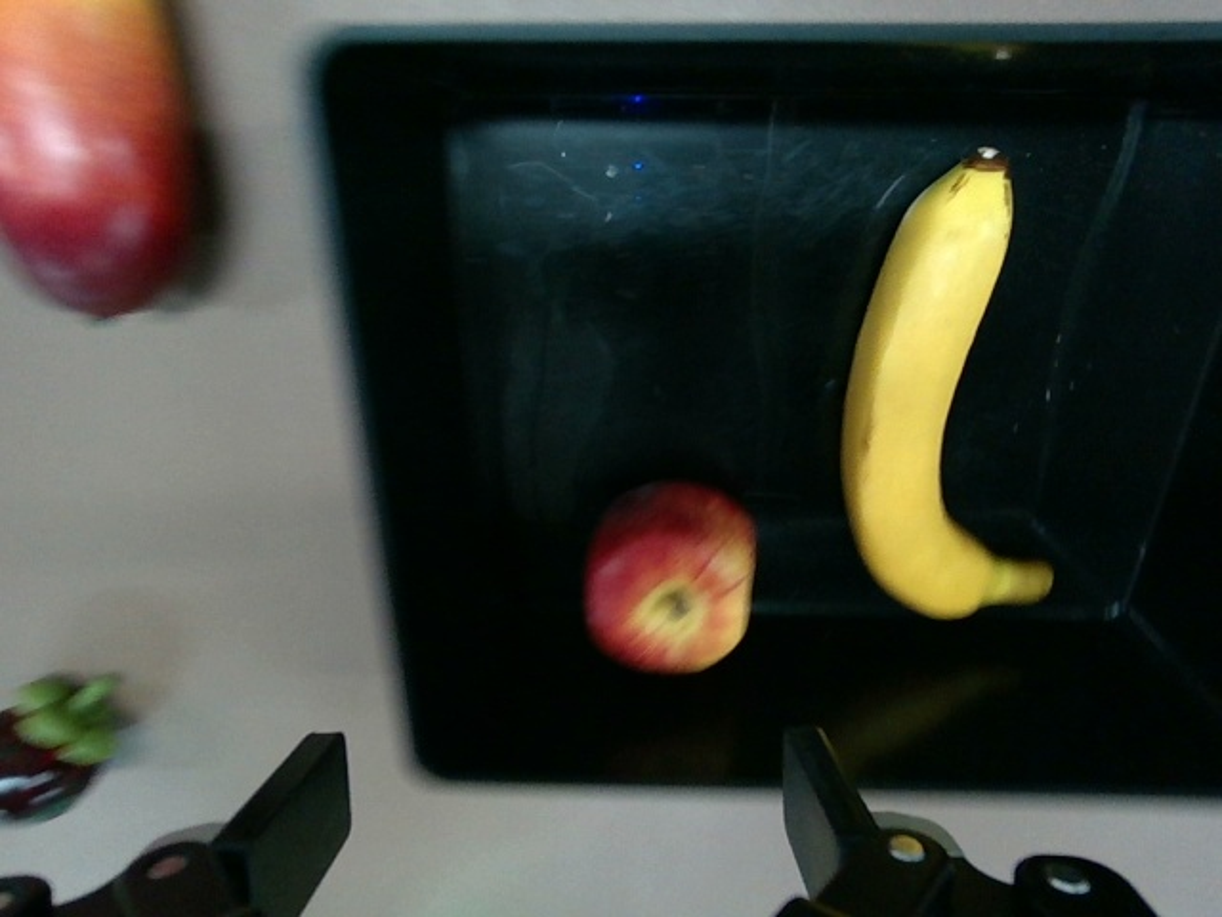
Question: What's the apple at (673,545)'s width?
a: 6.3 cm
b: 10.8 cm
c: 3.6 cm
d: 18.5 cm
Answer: a

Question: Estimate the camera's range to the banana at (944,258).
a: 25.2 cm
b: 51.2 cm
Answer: a

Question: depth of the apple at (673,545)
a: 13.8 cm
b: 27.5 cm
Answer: b

